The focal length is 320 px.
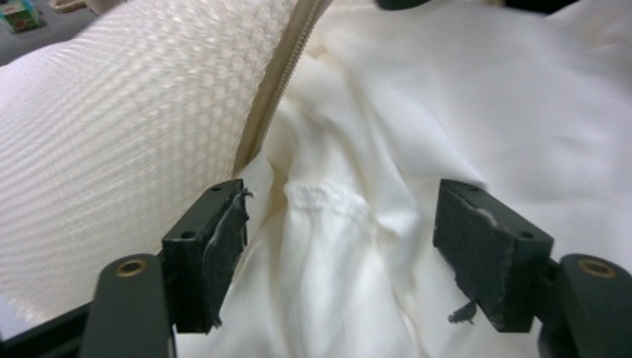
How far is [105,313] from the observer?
5.1 cm

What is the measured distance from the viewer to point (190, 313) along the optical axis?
6.8cm

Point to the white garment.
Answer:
[336,224]

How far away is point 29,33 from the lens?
1625 millimetres

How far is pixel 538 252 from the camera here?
2.74 inches
